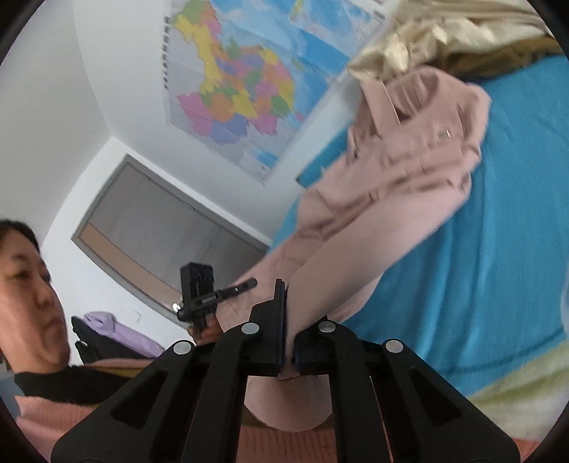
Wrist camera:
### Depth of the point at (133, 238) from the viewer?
144 cm.

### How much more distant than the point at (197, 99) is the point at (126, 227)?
71 cm.

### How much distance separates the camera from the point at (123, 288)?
133 cm.

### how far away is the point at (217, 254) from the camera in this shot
166 cm.

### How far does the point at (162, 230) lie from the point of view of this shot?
154 cm.

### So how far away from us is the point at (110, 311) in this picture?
124 cm.

